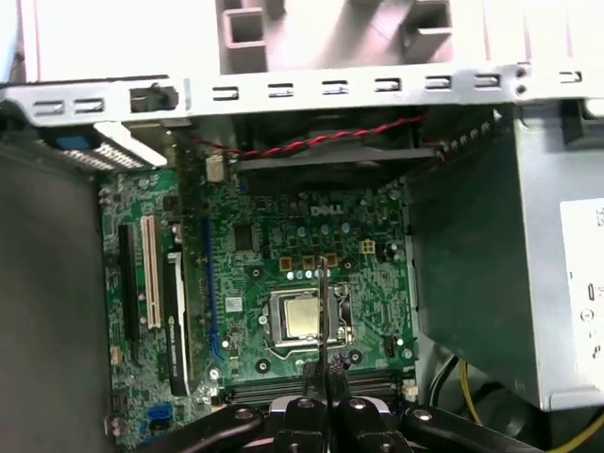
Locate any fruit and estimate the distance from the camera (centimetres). I don't see the fruit anywhere in the frame.
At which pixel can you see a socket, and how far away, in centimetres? (300, 318), 29.8 centimeters
